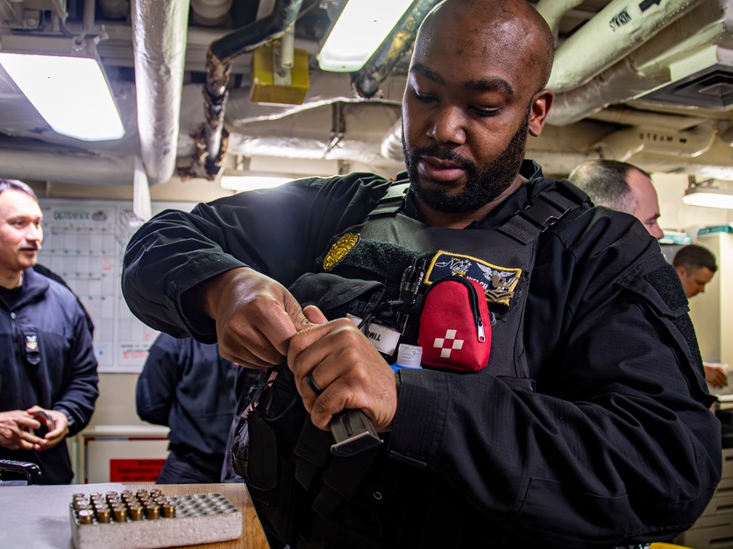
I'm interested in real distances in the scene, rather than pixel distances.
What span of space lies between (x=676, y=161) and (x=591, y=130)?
0.68m

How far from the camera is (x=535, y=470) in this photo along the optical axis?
88 cm

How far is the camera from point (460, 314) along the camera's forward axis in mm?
1040

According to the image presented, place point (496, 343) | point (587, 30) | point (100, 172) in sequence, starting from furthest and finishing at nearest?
1. point (100, 172)
2. point (587, 30)
3. point (496, 343)

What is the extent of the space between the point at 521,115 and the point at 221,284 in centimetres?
66

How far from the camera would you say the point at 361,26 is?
2324 millimetres

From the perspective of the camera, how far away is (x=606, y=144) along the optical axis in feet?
15.4

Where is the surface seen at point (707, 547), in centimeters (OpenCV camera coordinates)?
(255, 205, 489)

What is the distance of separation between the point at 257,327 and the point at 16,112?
3450 millimetres

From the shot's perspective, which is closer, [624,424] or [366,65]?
[624,424]

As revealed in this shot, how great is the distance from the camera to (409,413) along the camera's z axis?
88 cm

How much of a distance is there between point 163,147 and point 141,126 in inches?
13.1

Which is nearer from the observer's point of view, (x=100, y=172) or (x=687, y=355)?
(x=687, y=355)

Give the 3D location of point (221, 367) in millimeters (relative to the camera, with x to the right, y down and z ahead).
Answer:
(-740, 474, 3316)

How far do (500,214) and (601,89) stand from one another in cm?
237

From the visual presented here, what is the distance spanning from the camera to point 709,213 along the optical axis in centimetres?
688

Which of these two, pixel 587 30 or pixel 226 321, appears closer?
pixel 226 321

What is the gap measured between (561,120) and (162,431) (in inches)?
145

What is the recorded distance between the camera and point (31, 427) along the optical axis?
290cm

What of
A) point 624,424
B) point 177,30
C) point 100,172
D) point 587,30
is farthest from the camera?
point 100,172

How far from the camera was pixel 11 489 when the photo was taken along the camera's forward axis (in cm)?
122

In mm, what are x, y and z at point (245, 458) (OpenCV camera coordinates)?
(-226, 343, 1214)

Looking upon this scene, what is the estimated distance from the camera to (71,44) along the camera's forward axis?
253cm
